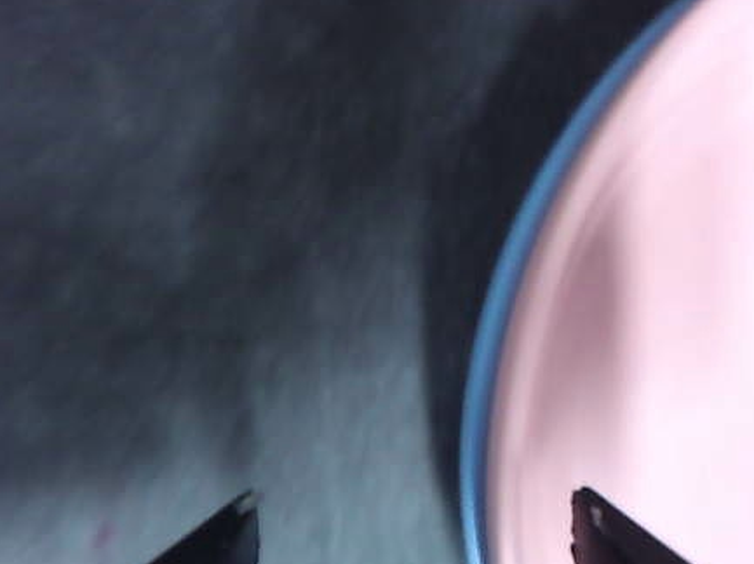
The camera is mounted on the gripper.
(1) Tell me how much farther the gripper must advance to line up with the pink plate near [735, 338]. I need it in mm. Leave out the unit.
Solution: 55
(2) Looking at the image, does the pink plate near [735, 338] sit to the right of the end effector? Return a boolean.
Solution: true
